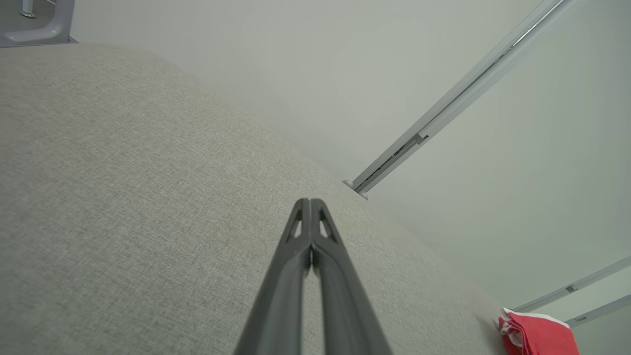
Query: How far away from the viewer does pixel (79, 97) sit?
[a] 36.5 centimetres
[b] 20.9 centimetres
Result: [b] 20.9 centimetres
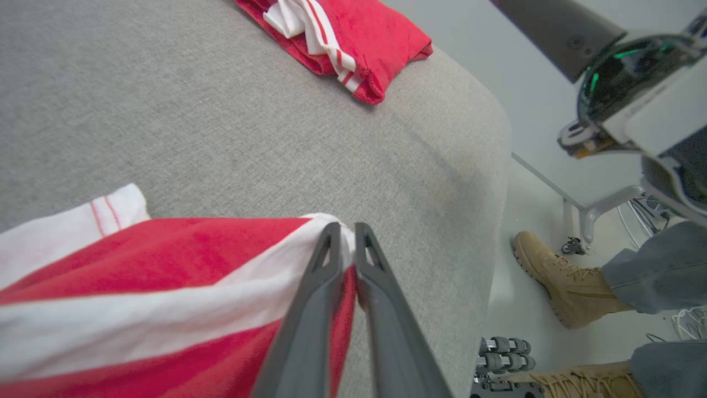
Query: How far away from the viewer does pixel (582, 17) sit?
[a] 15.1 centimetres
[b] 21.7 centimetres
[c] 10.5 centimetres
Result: [c] 10.5 centimetres
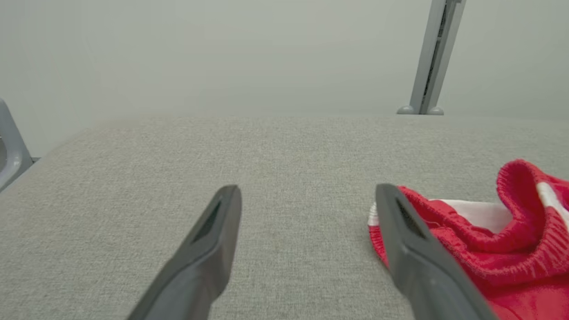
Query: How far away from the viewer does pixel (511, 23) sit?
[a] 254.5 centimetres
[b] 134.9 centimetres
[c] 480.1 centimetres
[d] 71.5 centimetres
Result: [d] 71.5 centimetres
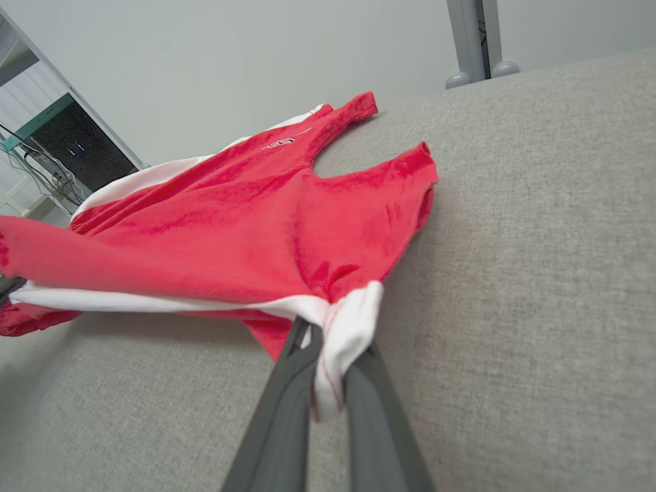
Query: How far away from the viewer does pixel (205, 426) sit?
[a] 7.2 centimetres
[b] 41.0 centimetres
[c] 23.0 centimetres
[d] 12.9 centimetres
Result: [d] 12.9 centimetres
